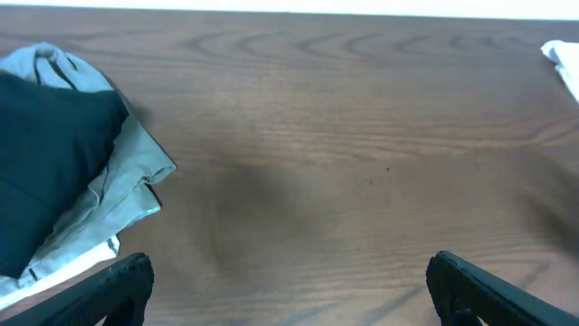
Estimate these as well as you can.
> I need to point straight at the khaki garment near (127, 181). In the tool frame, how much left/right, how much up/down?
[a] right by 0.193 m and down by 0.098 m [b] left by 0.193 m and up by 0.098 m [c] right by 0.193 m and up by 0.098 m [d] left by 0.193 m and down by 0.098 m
d
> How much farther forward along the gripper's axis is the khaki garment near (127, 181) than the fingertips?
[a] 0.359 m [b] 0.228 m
b
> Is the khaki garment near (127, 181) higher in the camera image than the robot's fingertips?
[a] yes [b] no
a
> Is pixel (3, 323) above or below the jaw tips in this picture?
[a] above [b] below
b
